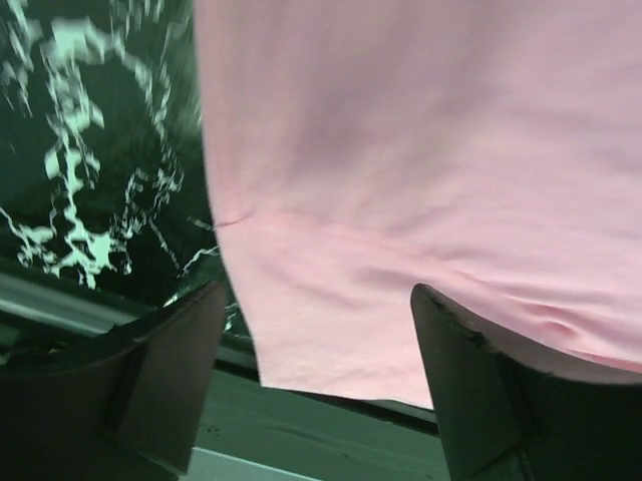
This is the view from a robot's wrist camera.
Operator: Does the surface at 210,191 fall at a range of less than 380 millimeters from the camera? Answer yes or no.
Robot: yes
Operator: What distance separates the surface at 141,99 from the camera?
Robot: approx. 177 millimeters
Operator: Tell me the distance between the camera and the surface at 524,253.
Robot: approx. 210 millimeters
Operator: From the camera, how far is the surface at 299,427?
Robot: approx. 327 millimeters
